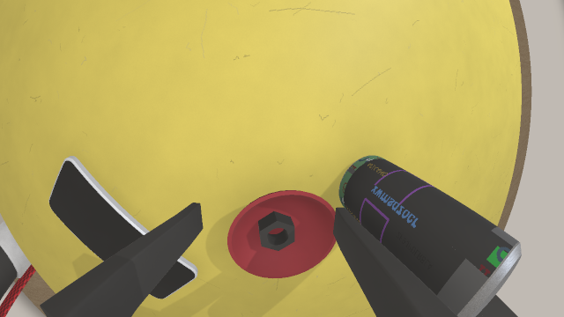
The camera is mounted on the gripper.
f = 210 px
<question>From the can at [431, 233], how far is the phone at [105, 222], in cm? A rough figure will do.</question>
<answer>around 22 cm</answer>
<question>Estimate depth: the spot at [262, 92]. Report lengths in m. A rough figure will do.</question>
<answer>around 0.13 m</answer>
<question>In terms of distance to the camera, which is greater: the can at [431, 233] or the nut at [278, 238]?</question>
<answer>the nut</answer>
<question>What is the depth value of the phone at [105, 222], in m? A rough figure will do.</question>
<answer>around 0.13 m</answer>
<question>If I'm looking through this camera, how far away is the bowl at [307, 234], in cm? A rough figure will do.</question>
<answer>around 17 cm</answer>
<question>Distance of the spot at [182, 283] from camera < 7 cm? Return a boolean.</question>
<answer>false</answer>
